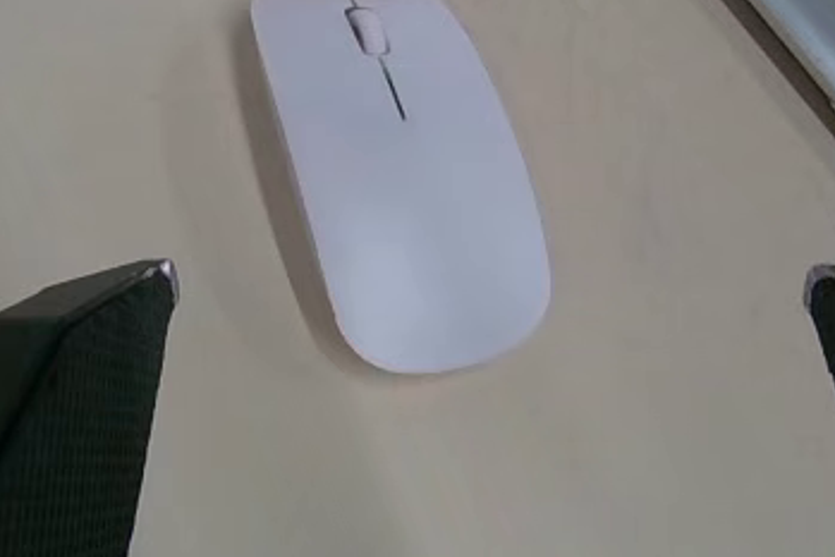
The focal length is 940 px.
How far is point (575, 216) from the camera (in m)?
0.240
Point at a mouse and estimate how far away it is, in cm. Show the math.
Position in the image: (400, 170)
Edge pixels: (296, 196), (515, 135)
Apparent span = √((515 − 296)² + (196 − 135)²) = 227 px
Actual span ≈ 5.6 cm
Distance = focal length × actual span / apparent span = 940 × 5.6 / 227 = 23.2 cm
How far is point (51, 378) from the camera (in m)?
0.071
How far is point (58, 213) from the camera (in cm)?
20.7
